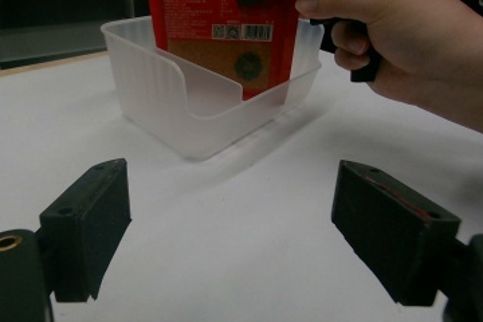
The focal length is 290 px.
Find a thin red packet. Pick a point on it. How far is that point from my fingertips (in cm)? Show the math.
Where the fingertips would meet: at (227, 180), depth ≈ 11.4 cm
Thin red packet: at (231, 35), depth ≈ 29.3 cm
Forward = object depth - fingertip depth = 29.3 - 11.4 = 17.9 cm
Right of the fingertips ≈ 1.9 cm
Down from the fingertips ≈ -13.5 cm
Total distance = √(forward² + right² + down²) = √(17.9² + 1.9² + (-13.5)²) = 22.5 cm
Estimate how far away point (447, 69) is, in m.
0.210
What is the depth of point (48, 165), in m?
0.254
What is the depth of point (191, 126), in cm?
24.0
